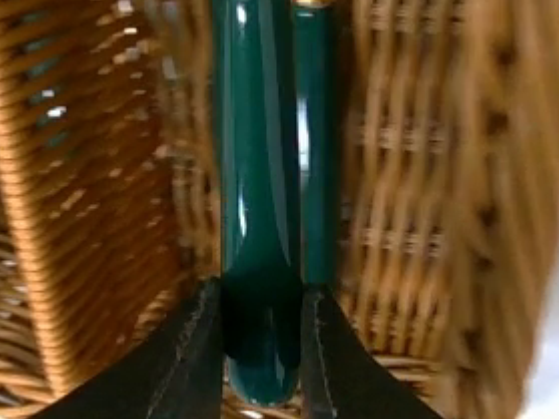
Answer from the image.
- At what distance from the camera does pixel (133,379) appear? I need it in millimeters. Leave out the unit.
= 95
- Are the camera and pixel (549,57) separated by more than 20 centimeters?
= No
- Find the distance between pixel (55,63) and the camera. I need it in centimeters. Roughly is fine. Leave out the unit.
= 16
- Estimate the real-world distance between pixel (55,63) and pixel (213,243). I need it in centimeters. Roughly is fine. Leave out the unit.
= 8
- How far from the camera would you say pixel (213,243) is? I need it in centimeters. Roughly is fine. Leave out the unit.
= 22
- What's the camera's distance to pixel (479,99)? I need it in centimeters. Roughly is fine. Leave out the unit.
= 11
